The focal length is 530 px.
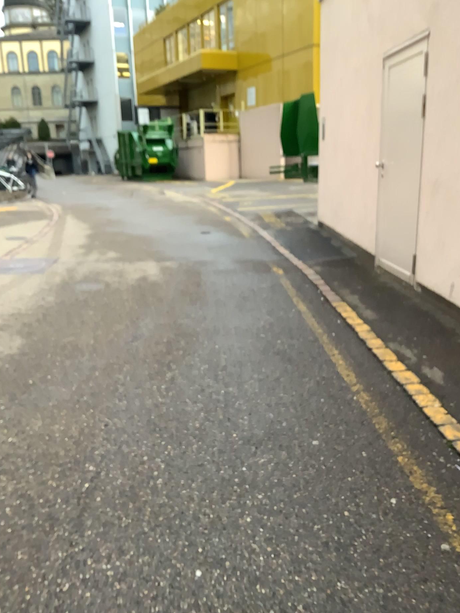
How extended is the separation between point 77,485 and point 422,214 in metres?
3.47

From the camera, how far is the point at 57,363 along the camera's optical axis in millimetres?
3387

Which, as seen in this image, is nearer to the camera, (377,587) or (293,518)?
(377,587)

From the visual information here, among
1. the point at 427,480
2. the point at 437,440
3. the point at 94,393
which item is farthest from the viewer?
the point at 94,393

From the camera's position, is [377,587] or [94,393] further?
[94,393]

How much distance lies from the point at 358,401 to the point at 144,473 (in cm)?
126

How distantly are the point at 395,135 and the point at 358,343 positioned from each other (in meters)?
2.32

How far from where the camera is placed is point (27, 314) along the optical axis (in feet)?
14.4

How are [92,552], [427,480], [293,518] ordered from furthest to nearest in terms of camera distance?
[427,480] > [293,518] > [92,552]

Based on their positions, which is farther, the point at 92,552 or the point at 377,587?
the point at 92,552

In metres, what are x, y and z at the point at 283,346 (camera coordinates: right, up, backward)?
(0.37, -0.27, -3.66)

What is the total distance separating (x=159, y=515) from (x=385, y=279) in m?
3.57

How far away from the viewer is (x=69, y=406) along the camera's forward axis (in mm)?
2862

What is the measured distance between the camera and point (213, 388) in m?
3.04

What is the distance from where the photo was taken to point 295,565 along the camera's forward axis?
1.80m

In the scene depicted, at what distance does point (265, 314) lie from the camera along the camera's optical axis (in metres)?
4.28

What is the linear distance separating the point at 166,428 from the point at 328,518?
934 mm

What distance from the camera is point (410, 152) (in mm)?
4697

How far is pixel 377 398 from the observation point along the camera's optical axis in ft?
9.71

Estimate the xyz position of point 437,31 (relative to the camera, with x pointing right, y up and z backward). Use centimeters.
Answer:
(158, 209, -403)

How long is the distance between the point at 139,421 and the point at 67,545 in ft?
2.90

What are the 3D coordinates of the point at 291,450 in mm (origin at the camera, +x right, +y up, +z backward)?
(280, -663, -2459)

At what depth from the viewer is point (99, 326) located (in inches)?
158
